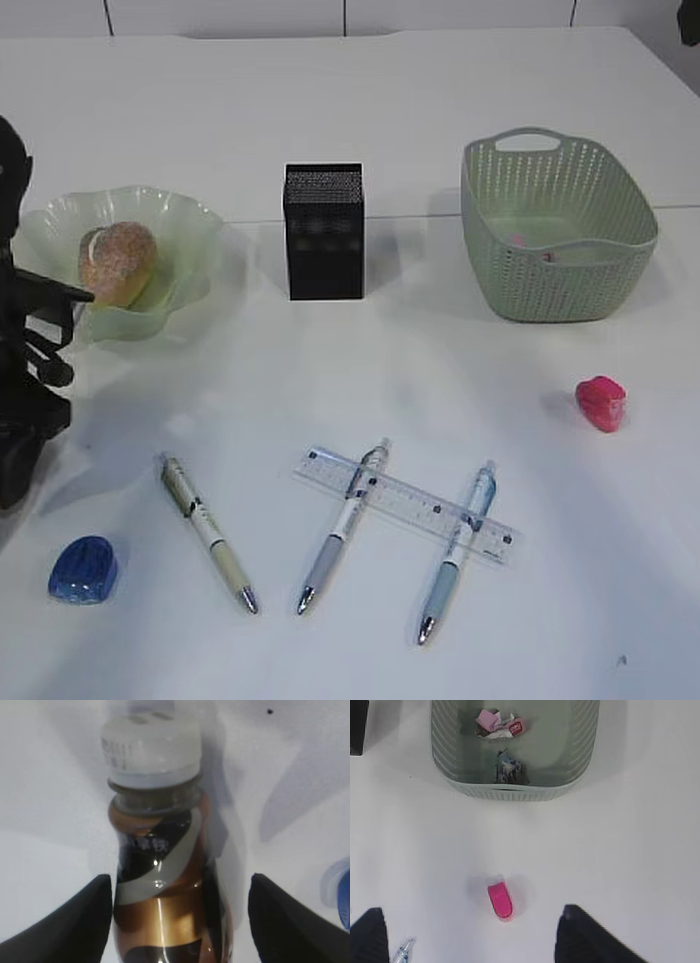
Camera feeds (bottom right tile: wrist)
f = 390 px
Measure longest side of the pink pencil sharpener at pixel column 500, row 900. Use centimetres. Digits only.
3.9
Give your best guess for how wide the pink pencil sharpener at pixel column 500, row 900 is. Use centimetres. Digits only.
1.9
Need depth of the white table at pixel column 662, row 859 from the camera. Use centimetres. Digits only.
40.9
